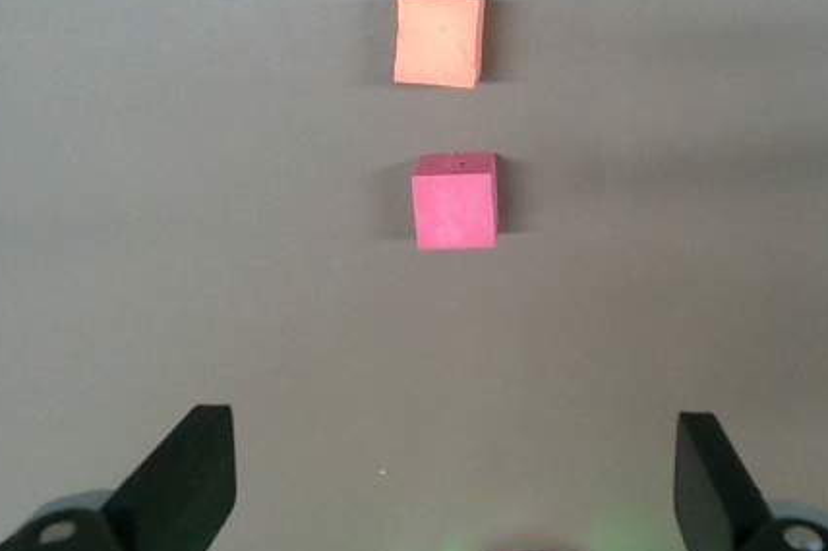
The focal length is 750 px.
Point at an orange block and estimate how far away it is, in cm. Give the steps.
Pixel: (440, 47)
Edges: (396, 36), (479, 41)
Apparent size = √((479 − 396)² + (41 − 36)²) = 83 px
Physical size ≈ 5.9 cm
Distance = focal length × physical size ÷ apparent size = 750 × 5.9 ÷ 83 = 53.3 cm
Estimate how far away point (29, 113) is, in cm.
61.4
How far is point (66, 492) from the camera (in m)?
0.71
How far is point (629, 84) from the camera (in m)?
0.59
